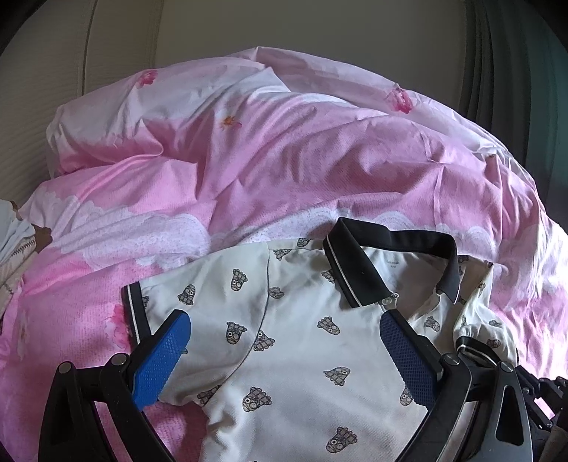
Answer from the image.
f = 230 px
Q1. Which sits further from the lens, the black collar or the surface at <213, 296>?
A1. The black collar

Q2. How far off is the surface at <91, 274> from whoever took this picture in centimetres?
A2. 18.4 cm

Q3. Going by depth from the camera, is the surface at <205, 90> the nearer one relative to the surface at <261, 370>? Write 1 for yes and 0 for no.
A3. 0

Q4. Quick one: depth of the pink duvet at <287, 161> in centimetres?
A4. 35.5 cm

